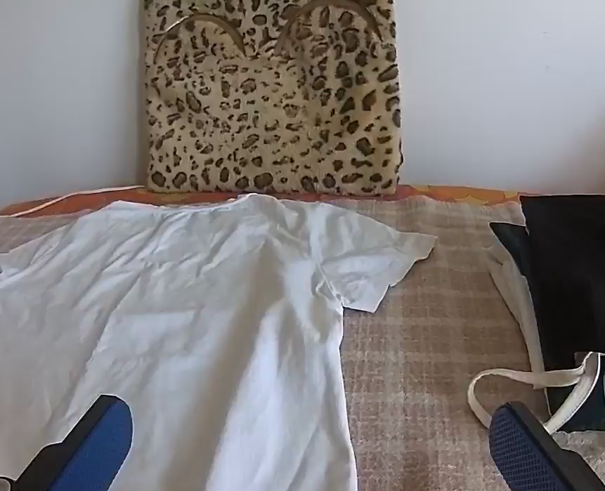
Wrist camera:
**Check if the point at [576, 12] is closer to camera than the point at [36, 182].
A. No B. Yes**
B. Yes

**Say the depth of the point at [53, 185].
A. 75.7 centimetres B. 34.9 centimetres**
A. 75.7 centimetres

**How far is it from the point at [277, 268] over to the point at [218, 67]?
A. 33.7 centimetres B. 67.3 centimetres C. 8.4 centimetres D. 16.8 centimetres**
A. 33.7 centimetres

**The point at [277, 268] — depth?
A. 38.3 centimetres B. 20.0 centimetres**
A. 38.3 centimetres

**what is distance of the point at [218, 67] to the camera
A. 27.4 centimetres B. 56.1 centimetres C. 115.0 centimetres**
B. 56.1 centimetres

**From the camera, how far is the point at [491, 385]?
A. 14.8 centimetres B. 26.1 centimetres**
B. 26.1 centimetres

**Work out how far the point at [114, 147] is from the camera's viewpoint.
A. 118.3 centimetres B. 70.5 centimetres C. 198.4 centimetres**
B. 70.5 centimetres

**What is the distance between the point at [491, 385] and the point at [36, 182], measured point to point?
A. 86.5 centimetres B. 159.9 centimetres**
A. 86.5 centimetres

